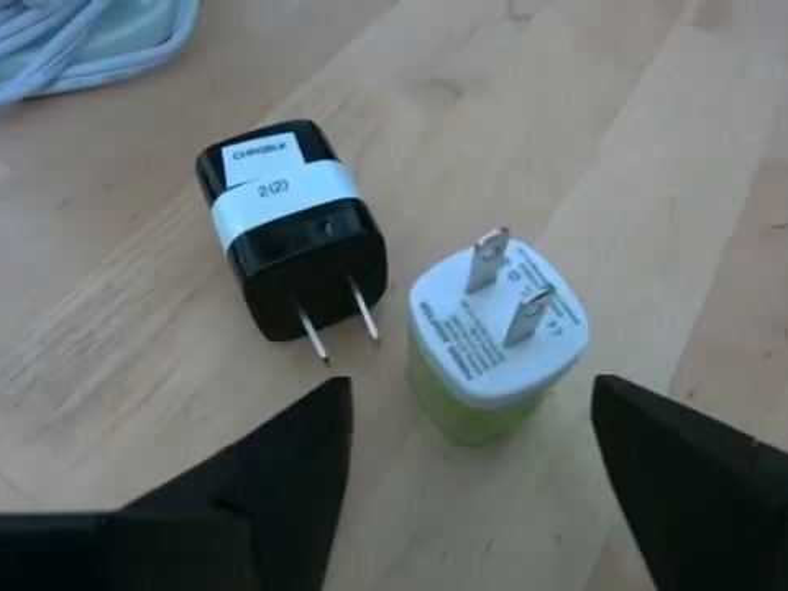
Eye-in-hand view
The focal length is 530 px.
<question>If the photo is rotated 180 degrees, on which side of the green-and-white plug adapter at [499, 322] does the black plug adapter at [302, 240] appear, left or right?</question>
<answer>right</answer>
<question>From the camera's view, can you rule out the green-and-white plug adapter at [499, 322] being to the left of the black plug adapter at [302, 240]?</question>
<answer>yes</answer>
